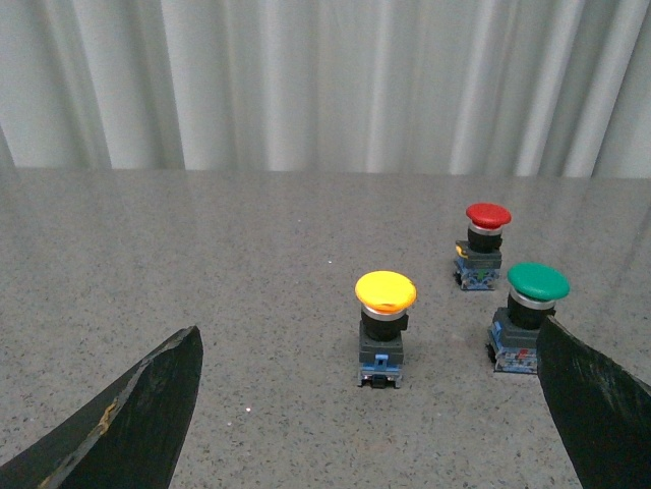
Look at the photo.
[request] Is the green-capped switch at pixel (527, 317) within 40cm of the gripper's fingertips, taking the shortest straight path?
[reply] yes
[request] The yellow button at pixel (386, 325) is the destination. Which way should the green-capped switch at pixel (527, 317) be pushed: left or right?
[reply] left
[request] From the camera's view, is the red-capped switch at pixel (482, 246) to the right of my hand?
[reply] yes
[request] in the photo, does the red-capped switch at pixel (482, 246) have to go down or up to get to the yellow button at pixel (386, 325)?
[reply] down
